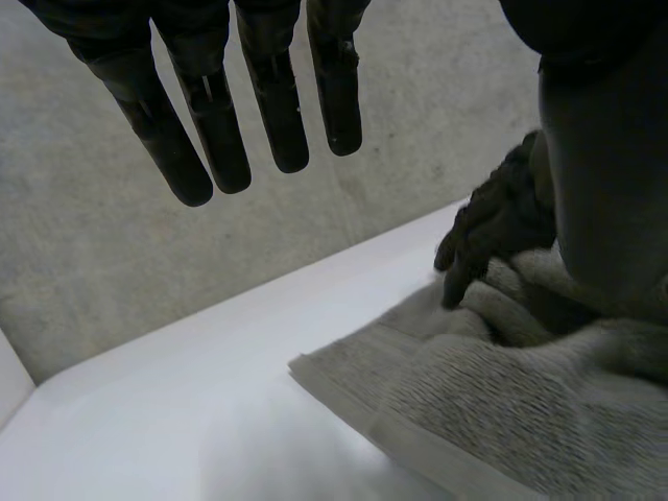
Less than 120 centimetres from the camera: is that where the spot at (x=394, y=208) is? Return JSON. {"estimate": true}
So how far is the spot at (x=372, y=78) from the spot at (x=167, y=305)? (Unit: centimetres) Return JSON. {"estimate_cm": 53.4}
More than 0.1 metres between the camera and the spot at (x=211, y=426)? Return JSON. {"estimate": true}
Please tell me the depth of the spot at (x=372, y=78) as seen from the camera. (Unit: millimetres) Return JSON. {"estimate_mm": 737}
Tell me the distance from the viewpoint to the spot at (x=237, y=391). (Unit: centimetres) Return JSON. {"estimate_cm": 39.3}
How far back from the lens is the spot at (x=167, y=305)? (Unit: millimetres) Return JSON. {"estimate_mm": 685}
